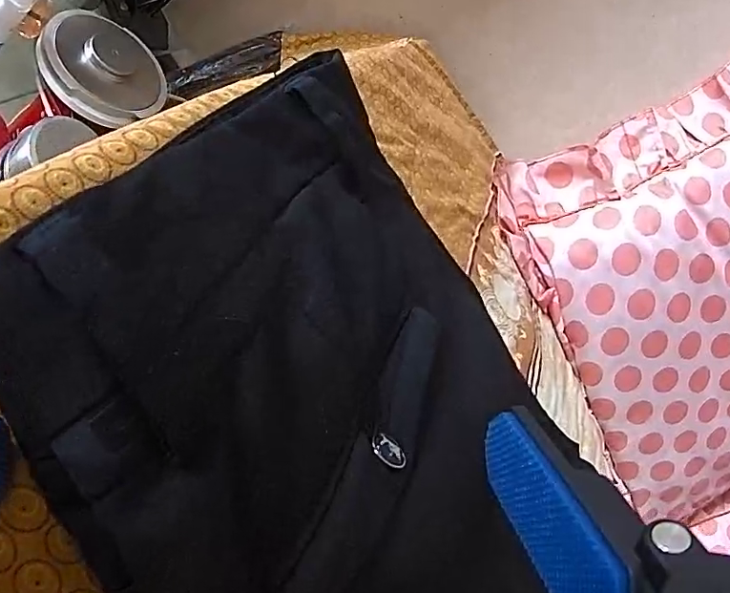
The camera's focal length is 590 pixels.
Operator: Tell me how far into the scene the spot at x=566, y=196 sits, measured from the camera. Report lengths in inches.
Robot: roughly 21.3in
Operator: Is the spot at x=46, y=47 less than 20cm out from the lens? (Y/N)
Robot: N
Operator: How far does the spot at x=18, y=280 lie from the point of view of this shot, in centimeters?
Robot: roughly 10.7cm
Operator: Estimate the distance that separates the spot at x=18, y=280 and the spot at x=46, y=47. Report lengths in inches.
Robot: roughly 17.5in
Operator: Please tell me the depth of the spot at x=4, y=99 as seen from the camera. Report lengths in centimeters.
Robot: roughly 46.0cm
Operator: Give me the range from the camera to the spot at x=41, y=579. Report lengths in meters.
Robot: roughly 0.100m
